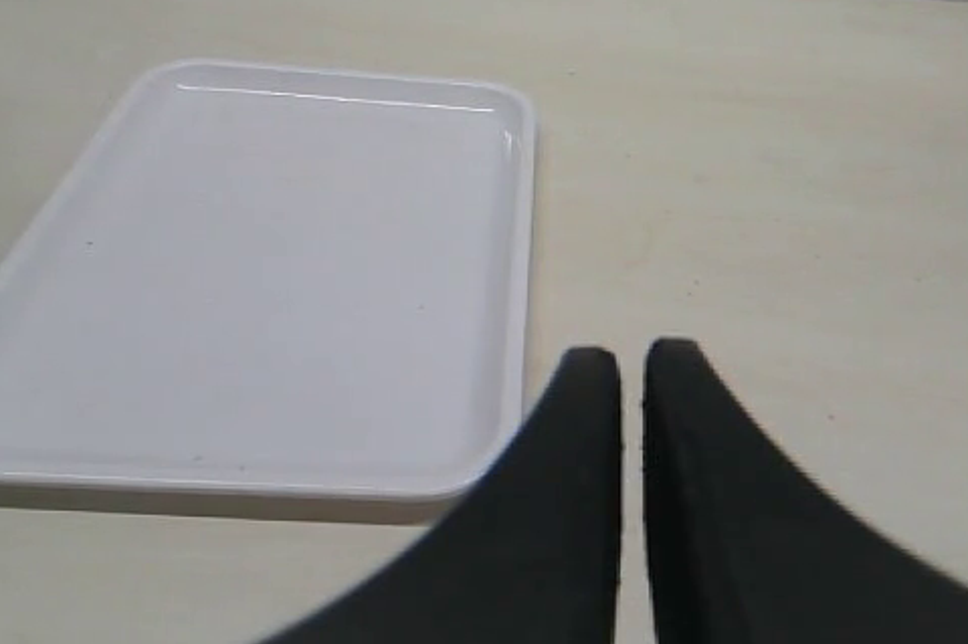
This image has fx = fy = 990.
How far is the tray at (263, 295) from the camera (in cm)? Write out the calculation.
Actual size ≈ 20.2 cm
Opposite edges: (0, 267), (525, 293)
Size in the image = √((525 - 0)² + (293 - 267)²) = 526 px
Depth = focal length × actual size / size in the image = 990 × 20.2 / 526 = 38.0 cm
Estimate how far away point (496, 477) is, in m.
0.084
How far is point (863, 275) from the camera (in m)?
0.458
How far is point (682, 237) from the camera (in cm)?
46.7
